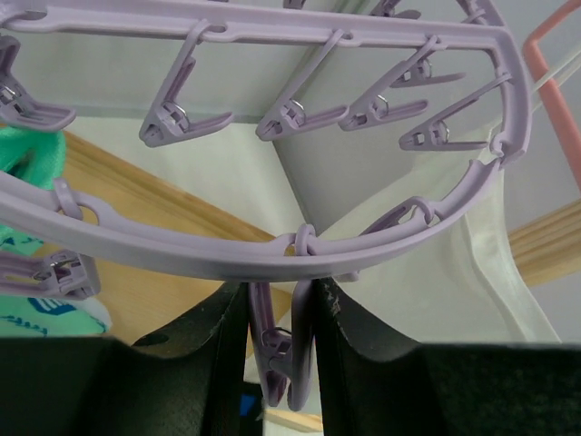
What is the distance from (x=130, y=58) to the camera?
52.3 centimetres

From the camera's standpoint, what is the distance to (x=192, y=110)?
2.190ft

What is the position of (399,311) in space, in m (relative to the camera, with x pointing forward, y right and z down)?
(0.307, 0.095, 0.078)

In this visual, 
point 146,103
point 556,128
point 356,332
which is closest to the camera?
point 356,332

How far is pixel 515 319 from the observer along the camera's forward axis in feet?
0.703

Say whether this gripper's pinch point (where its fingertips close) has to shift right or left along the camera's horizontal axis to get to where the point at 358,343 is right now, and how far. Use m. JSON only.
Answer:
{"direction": "right", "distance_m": 0.017}

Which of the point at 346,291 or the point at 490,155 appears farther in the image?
the point at 346,291

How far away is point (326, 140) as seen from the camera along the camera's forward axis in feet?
2.226

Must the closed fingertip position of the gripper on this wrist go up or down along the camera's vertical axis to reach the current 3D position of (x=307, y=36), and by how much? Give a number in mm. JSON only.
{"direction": "up", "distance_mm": 93}

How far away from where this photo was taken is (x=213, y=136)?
66.3 cm

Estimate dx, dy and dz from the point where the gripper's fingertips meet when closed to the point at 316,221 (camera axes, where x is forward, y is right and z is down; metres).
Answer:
(0.533, 0.053, -0.020)

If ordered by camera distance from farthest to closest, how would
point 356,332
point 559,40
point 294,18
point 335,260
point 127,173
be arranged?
1. point 127,173
2. point 559,40
3. point 294,18
4. point 335,260
5. point 356,332

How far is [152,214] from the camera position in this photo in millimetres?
522

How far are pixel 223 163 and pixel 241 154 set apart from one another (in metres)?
0.046

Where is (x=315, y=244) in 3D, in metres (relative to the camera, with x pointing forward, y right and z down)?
(0.115, 0.008, 0.008)

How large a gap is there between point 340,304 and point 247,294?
0.110ft

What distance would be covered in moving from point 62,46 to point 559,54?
561 mm

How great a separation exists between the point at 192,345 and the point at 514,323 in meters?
0.215

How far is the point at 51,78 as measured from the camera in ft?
1.656

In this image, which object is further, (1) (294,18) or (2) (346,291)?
(2) (346,291)

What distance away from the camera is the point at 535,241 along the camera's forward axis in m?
0.270

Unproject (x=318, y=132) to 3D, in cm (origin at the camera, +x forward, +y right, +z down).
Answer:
(69.6, 5.4, -17.4)

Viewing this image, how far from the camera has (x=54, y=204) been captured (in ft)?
0.306

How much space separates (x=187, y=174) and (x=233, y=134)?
146 millimetres

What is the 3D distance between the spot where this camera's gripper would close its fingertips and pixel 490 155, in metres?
0.115

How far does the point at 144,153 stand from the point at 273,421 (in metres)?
0.443

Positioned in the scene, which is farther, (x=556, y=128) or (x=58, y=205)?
(x=556, y=128)
